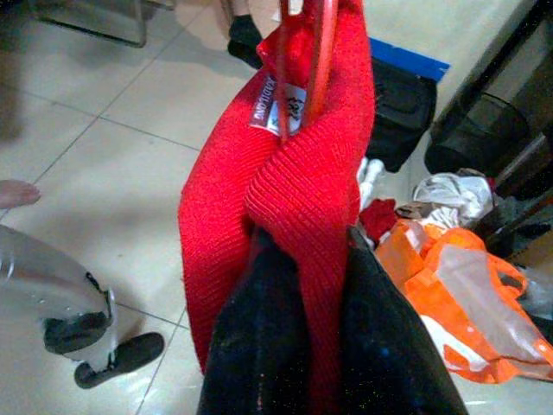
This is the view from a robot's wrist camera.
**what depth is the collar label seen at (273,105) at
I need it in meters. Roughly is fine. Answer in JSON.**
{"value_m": 0.12}

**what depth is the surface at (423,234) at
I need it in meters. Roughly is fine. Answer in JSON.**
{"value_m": 0.80}

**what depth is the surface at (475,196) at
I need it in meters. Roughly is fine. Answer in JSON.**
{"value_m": 0.99}

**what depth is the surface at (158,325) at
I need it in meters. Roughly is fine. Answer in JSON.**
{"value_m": 0.86}

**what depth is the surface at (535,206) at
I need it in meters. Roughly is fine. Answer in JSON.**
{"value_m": 0.79}

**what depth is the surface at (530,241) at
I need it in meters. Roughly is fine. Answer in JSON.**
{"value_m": 0.84}

